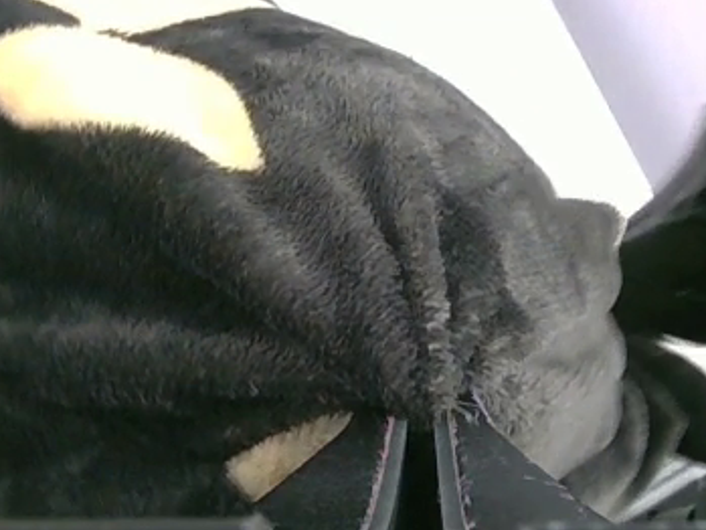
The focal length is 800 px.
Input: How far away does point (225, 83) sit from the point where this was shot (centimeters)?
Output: I'd say 14.8cm.
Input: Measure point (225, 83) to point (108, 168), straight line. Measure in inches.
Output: Looks like 1.1in.
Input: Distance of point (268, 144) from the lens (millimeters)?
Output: Point (268, 144) sits about 136mm away.
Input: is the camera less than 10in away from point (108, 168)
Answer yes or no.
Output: yes
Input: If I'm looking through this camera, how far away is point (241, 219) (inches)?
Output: I'd say 4.9in.
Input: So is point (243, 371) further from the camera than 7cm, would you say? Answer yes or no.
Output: yes
